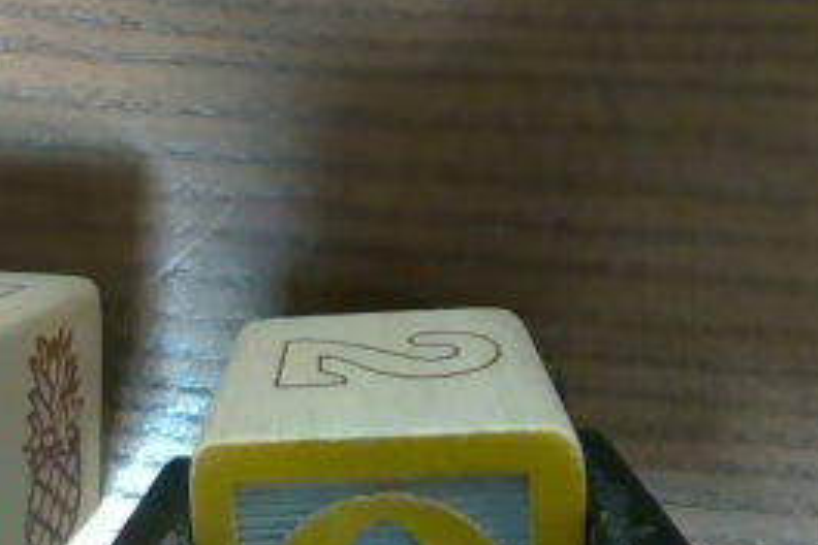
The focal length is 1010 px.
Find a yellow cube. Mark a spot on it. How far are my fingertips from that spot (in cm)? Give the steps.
Where the fingertips would meet: pixel (357, 544), depth ~ 9.5 cm
Yellow cube: pixel (385, 475), depth ~ 7.4 cm
Forward = object depth - fingertip depth = 7.4 - 9.5 = -2.1 cm
Right of the fingertips ~ 0.2 cm
Down from the fingertips ~ -1.3 cm
Straight-line distance = sqrt(forward**2 + right**2 + down**2) = sqrt((-2.1)**2 + 0.2**2 + (-1.3)**2) = 2.5 cm
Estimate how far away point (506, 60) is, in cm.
11.2
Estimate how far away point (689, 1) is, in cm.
11.0
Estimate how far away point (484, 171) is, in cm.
11.3
